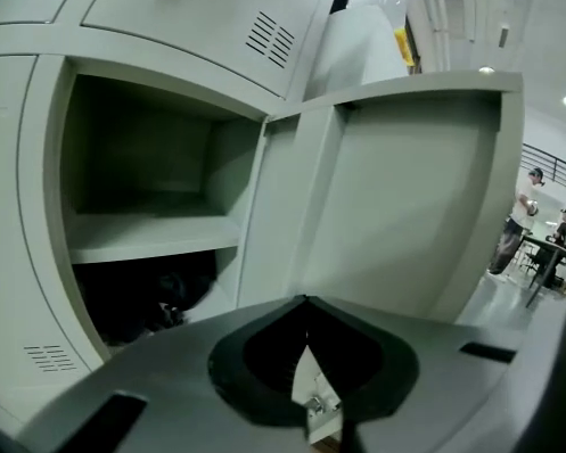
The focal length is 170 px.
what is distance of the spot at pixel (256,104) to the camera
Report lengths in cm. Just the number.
19.2
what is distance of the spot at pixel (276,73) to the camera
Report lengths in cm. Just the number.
18.4
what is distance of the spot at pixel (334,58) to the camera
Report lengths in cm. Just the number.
25.5
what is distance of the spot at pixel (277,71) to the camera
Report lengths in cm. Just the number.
18.3
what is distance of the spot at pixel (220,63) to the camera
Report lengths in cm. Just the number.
13.9
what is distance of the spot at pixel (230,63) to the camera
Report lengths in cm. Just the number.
14.5
